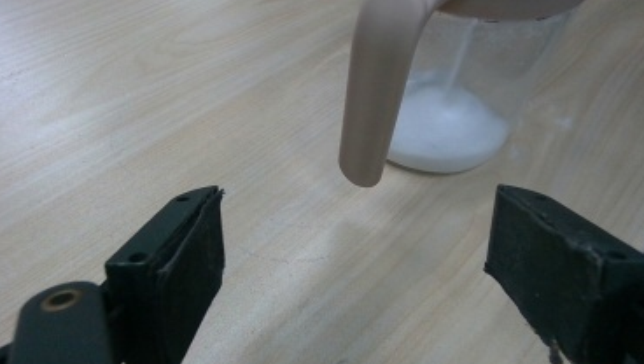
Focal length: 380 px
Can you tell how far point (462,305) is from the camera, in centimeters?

13.8 centimeters

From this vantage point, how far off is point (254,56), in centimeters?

23.0 centimeters

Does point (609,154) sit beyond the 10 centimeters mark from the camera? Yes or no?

yes

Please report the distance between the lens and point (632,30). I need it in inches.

10.0 inches

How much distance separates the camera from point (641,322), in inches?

2.4 inches

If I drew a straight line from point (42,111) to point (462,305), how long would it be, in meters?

0.222 meters

